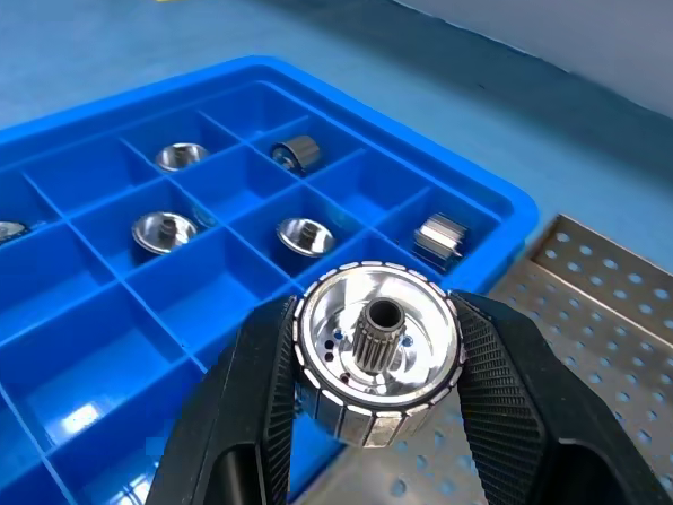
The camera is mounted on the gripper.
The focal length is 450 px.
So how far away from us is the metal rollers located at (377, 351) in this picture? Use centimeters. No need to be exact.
roughly 8 centimetres
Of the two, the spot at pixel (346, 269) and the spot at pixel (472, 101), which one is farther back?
the spot at pixel (472, 101)
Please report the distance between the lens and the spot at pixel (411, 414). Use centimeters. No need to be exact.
roughly 8 centimetres
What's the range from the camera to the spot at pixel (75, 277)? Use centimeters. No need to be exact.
roughly 23 centimetres
